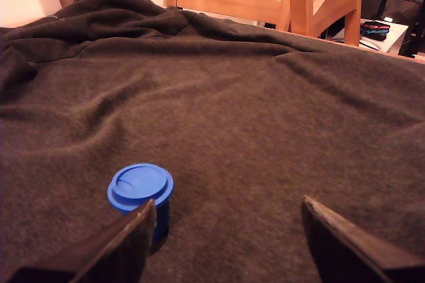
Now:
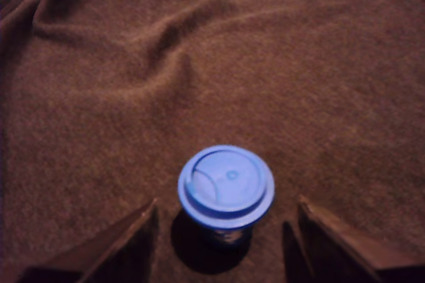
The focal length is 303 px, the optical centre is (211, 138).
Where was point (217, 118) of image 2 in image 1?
[143, 159]
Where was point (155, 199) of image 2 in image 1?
[94, 218]
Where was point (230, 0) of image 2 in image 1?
[153, 79]
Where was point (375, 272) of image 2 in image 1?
on the gripper
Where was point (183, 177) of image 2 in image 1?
[111, 186]
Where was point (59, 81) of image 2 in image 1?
[12, 146]
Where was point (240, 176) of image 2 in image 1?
[149, 178]
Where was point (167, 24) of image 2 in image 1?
[102, 98]
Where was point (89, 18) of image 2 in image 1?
[37, 99]
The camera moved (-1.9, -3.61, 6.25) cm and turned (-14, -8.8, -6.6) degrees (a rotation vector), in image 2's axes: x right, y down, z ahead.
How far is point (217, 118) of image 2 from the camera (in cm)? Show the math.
In image 1: (143, 159)
Lens distortion: small
Without the rotation = (143, 159) rotated by (14, 8.8, 6.6) degrees = (192, 79)
Disparity in y = 79 - 118 = -39 px
Pixels from centre = 79 - 138 = -59 px
Depth = (focal length * move down - pixels from centre * move ahead) / disparity = (303 * (-3.61) - (-59) * 6.25) / (-39) = (-1093.83 - (-368.75)) / (-39) = -725.08 / (-39) = 18.6 cm
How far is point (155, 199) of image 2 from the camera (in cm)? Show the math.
In image 1: (94, 218)
Lens distortion: small
Without the rotation = (94, 218) rotated by (14, 8.8, 6.6) degrees = (144, 130)
Disparity in y = 130 - 199 = -69 px
Pixels from centre = 130 - 138 = -8 px
Depth = (focal length * move down - pixels from centre * move ahead) / disparity = (303 * (-3.61) - (-8) * 6.25) / (-69) = (-1093.83 - (-50)) / (-69) = -1043.83 / (-69) = 15.1 cm
